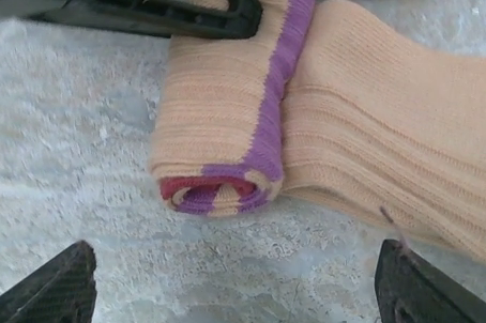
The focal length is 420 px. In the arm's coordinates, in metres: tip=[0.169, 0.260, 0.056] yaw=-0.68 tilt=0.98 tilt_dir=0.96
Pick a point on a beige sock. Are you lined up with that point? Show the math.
Beige sock: at (450, 140)
Going straight down, the gripper lands at: (252, 291)
Gap right in the image ≈ 0.072 m
Gap up in the image ≈ 0.048 m
Image right, in the arm's axes = (cos(yaw), sin(yaw)) = (cos(-0.68), sin(-0.68)) = (0.778, -0.629)
Image up, in the arm's axes = (-sin(yaw), cos(yaw)) = (0.629, 0.778)
Move = gap right × image right + gap up × image up = 0.072 × (0.778, -0.629) + 0.048 × (0.629, 0.778) = (0.086, -0.008) m
Goal = tip + move = (0.169, 0.260) + (0.086, -0.008) = (0.255, 0.252) m
Length of the move = √(0.086² + (-0.008)²) = 0.086 m
Lined up (within 0.02 m)? 0.086 ≥ 0.02, so no
